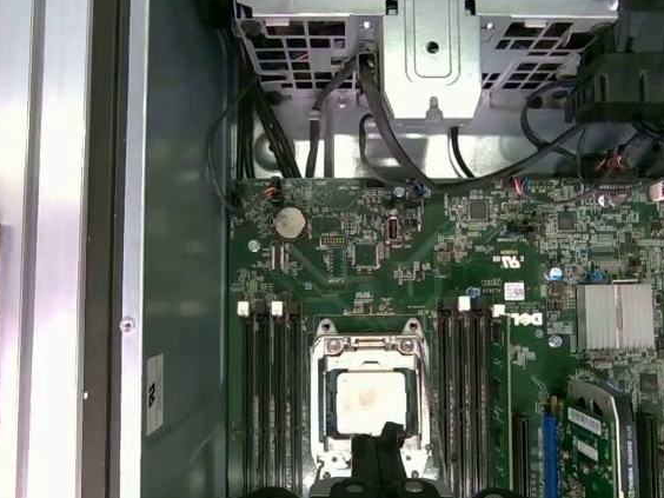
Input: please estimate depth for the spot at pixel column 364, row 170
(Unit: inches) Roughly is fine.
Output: 13
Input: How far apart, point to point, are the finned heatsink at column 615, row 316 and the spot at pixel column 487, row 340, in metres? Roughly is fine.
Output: 0.08
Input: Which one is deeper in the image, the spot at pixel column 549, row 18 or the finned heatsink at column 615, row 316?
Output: finned heatsink at column 615, row 316
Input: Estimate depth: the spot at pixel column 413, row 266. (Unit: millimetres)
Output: 304
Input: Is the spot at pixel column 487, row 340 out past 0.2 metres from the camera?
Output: yes
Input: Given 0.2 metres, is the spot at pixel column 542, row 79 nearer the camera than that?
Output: no
